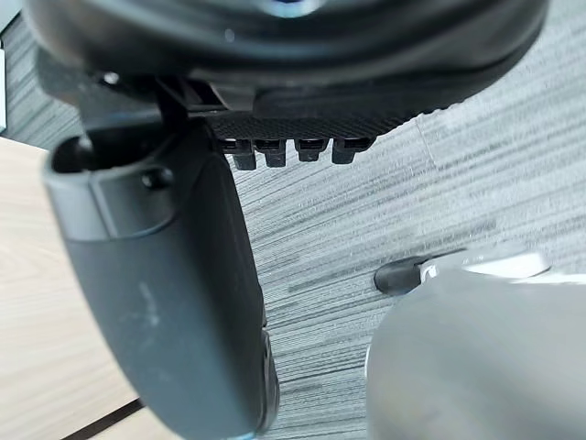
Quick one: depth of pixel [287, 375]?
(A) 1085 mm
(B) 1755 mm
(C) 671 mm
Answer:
C
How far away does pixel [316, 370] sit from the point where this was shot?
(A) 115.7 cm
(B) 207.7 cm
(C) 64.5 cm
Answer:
C
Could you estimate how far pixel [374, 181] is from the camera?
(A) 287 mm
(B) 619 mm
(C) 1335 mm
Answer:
B
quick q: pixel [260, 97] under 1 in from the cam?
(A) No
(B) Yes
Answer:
A
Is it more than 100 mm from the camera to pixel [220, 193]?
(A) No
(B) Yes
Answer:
A
